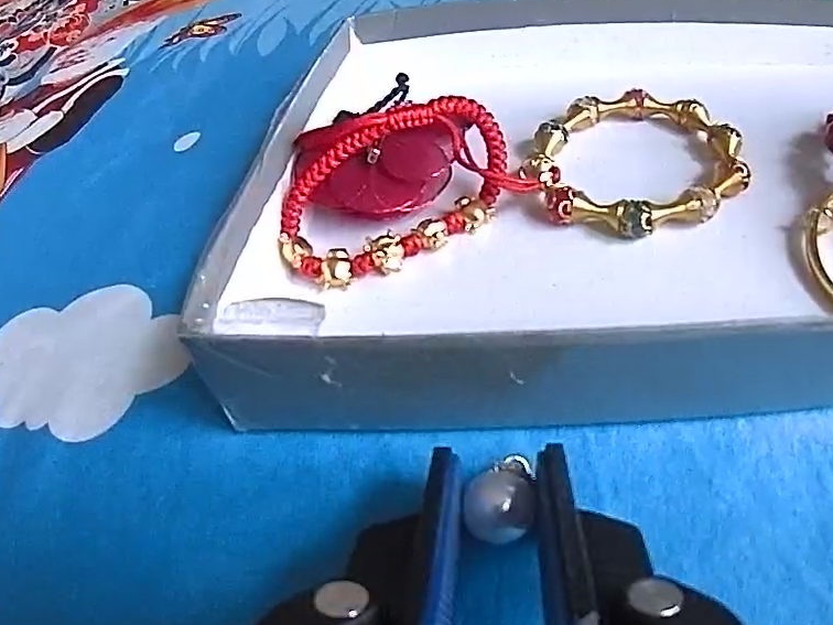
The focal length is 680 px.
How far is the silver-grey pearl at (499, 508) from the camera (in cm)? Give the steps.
Physical size: about 1.5 cm
Opposite edges: (499, 461), (499, 545)
Apparent size = 545 - 461 = 84 px
Depth = focal length * physical size / apparent size = 680 * 1.5 / 84 = 12.1 cm
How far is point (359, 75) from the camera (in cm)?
24.6
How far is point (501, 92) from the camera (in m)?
0.240
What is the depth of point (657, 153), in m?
0.208
